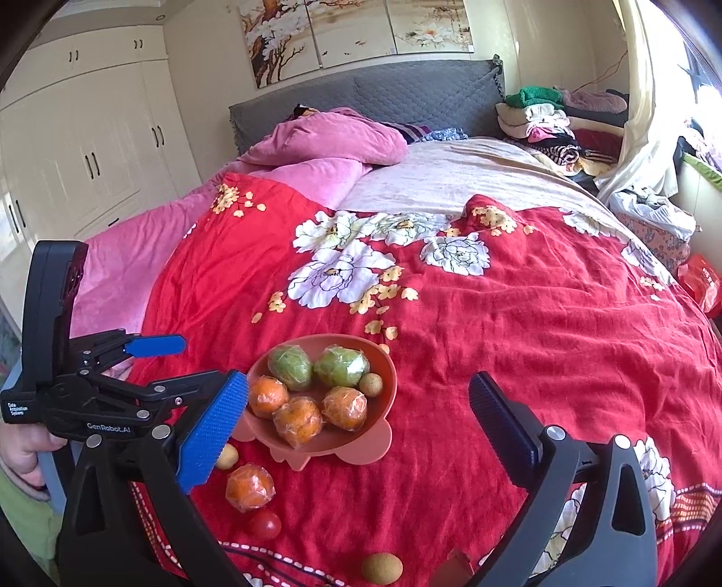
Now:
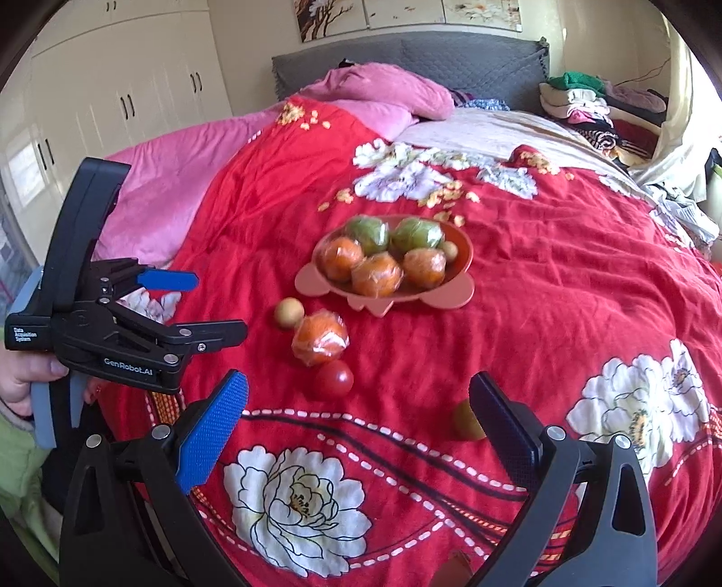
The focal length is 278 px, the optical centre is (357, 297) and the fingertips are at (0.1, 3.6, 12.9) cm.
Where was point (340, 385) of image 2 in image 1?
[269, 531]
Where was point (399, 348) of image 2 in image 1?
[318, 500]
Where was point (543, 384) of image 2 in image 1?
[455, 536]
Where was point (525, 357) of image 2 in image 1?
[440, 513]
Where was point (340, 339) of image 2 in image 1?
[264, 493]
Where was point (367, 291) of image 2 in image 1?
[289, 440]
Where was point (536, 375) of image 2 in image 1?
[449, 529]
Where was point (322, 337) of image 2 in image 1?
[246, 495]
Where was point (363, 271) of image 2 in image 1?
[282, 423]
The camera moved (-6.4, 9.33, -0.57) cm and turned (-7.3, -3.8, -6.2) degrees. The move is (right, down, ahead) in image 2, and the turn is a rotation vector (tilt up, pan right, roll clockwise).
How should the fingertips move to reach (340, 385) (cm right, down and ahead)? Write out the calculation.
Same point in image 1: (269, 531)
Lens distortion: too large to triangulate
Depth by eye: about 17.7 cm
Right of the camera: about -1.1 cm
Down from the camera: about 5.8 cm
From the fingertips = (right, down, depth) - fingertips = (-1.1, 5.8, 17.7) - (0.1, 3.6, 12.9) = (-1.2, 2.2, 4.8) cm
Would closing now pinch that exact spot? no
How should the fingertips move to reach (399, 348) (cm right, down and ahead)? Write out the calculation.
Same point in image 1: (318, 500)
Lens distortion: too large to triangulate
Depth by eye: about 19.7 cm
Right of the camera = (x - centre x) * depth / focal length = (399 - 357) * 19.7 / 278 = 3.0 cm
Down from the camera = (y - centre y) * depth / focal length = (348 - 297) * 19.7 / 278 = 3.6 cm
From the fingertips = (right, down, depth) - fingertips = (3.0, 3.6, 19.7) - (0.1, 3.6, 12.9) = (2.9, 0.0, 6.8) cm
Would closing now pinch that exact spot? no
